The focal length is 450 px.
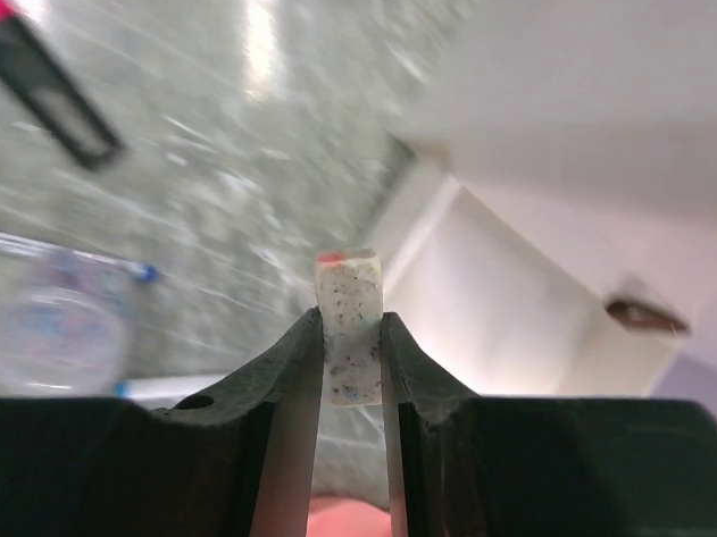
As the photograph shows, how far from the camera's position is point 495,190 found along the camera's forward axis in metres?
0.21

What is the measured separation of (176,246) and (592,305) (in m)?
0.34

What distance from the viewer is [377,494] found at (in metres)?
0.37

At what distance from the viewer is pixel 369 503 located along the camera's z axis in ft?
1.21

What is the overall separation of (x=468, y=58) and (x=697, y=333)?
7.49 inches

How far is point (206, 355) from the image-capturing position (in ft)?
0.96

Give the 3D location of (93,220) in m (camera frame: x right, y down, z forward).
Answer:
(-0.148, -0.027, 0.250)

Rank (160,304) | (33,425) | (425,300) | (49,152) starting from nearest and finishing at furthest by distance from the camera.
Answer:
(33,425)
(49,152)
(160,304)
(425,300)

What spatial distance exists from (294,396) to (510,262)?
0.968 ft

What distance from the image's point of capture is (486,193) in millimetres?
219

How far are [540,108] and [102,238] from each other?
0.775 feet

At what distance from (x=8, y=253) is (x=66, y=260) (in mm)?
28

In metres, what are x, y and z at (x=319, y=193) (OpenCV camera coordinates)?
(-0.025, -0.048, 0.287)

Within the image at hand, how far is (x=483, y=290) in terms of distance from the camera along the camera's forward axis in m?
0.35

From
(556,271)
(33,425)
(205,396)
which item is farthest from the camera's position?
(556,271)

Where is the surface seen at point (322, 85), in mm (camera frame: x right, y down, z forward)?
(-22, -111, 270)

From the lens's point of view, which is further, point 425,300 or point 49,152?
point 425,300

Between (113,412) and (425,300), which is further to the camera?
(425,300)

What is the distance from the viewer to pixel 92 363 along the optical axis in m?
0.24

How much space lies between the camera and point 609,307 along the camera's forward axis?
25.0 centimetres

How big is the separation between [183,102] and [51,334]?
14.2 cm

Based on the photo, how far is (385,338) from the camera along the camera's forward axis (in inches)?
4.73

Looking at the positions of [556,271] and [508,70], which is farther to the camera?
[556,271]
